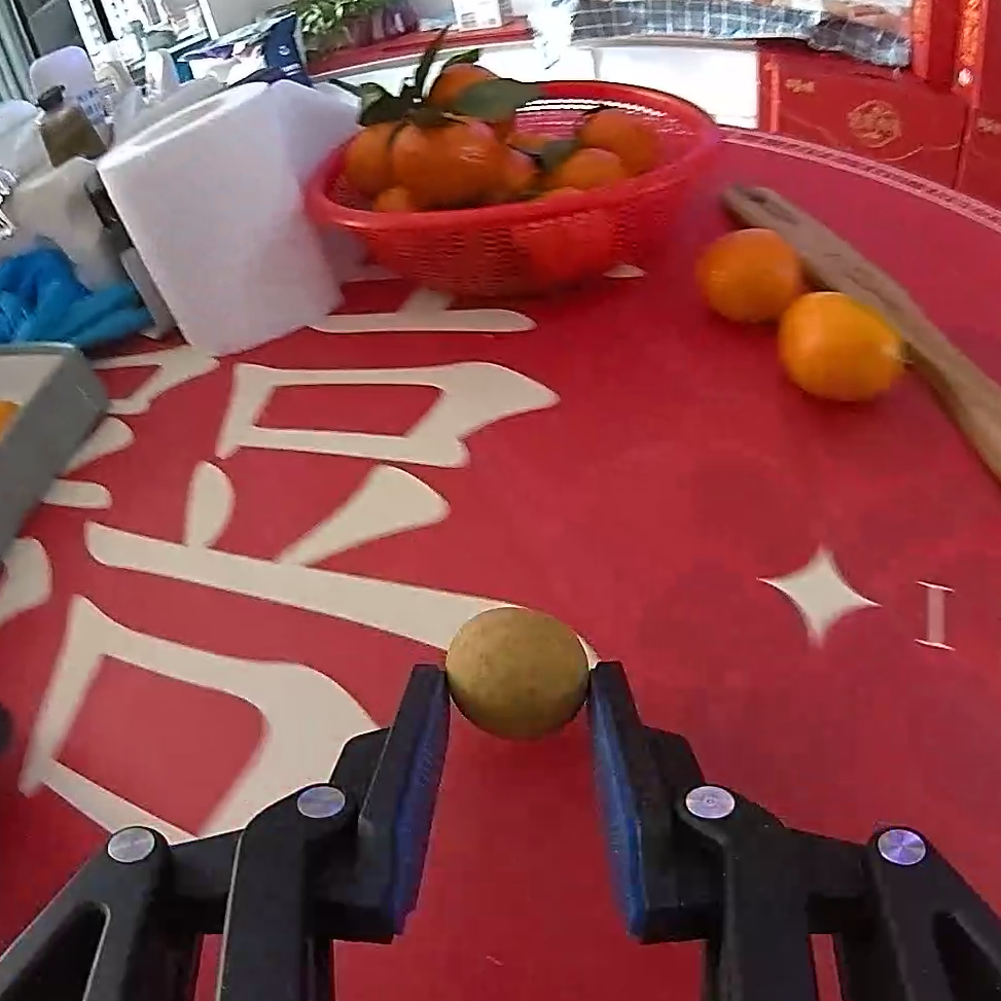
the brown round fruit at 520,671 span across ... 0.026 metres.
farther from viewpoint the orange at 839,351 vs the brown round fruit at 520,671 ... The orange.
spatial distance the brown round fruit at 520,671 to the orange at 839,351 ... 0.129 metres.
